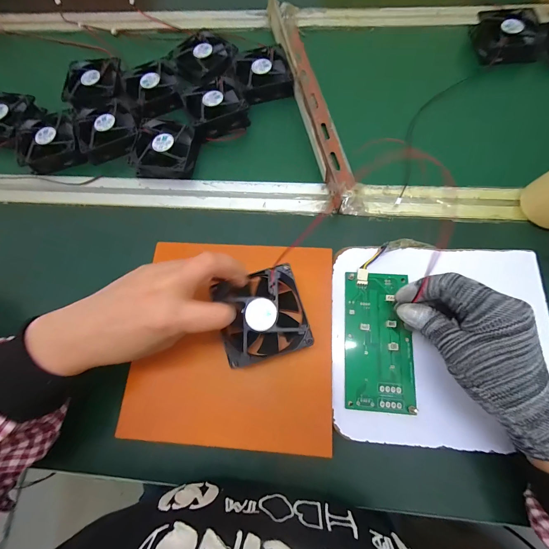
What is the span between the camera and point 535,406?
0.615 ft

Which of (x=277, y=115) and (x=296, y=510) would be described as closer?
(x=296, y=510)

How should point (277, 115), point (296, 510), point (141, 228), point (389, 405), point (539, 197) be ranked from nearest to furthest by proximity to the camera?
point (296, 510) < point (389, 405) < point (539, 197) < point (277, 115) < point (141, 228)

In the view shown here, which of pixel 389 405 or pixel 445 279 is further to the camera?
pixel 389 405

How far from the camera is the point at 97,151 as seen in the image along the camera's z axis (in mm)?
377

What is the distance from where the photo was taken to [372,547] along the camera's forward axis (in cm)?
19.2

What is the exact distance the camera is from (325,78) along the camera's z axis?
0.496 meters

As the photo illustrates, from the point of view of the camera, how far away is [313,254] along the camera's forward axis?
1.007 ft

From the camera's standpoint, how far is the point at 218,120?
0.376m

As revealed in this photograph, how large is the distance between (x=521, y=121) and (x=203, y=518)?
2.160 ft

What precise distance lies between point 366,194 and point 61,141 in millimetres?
427

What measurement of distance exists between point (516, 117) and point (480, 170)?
0.086m

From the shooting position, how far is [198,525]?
191 mm

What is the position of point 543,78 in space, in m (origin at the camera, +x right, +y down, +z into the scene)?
(0.408, -0.297, 0.421)

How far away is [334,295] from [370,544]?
0.195 m

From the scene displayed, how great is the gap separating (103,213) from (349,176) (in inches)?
18.99

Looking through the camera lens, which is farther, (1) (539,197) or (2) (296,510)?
(1) (539,197)

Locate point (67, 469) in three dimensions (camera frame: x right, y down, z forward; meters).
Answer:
(-0.194, 0.183, 0.260)

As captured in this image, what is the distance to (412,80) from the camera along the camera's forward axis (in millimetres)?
488

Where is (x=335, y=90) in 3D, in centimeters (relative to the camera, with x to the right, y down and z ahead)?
(11.2, -33.8, 50.9)

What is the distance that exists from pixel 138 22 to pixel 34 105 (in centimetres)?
22.7

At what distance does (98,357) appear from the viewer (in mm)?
212

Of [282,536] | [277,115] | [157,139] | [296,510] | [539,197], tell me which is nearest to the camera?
[282,536]
